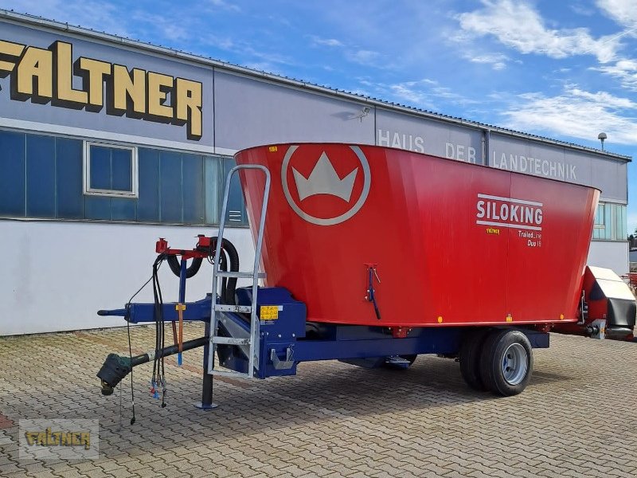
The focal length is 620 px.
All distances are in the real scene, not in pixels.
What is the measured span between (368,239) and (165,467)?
2855mm

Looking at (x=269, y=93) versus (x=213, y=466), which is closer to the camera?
(x=213, y=466)

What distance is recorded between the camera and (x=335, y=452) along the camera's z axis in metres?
5.31

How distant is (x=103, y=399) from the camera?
697 centimetres

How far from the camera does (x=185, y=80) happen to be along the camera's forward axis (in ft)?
44.3

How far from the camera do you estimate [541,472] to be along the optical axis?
4.88 meters

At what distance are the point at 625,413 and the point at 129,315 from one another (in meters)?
5.40

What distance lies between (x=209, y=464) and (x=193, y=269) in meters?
2.21

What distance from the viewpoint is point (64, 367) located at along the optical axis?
347 inches

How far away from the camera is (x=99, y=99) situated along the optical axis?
12.3 meters

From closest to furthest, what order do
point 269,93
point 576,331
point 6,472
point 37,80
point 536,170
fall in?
1. point 6,472
2. point 576,331
3. point 37,80
4. point 269,93
5. point 536,170

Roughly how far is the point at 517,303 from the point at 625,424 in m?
1.77

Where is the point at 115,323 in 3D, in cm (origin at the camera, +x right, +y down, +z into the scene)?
(-415, 173, 1255)

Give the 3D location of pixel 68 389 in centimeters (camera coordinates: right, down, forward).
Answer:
(-304, 183, 750)

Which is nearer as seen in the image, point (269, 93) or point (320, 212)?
point (320, 212)

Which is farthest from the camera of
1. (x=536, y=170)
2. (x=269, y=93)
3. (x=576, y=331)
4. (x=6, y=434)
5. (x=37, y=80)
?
(x=536, y=170)

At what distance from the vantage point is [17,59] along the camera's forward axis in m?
11.3

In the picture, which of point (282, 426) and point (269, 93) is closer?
point (282, 426)

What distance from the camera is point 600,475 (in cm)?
484

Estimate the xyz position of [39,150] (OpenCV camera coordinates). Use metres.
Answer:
(-5.26, -1.66, 11.60)

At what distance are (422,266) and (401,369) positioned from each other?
2981mm

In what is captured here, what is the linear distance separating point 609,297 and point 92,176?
9.49m

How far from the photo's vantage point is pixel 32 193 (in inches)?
452
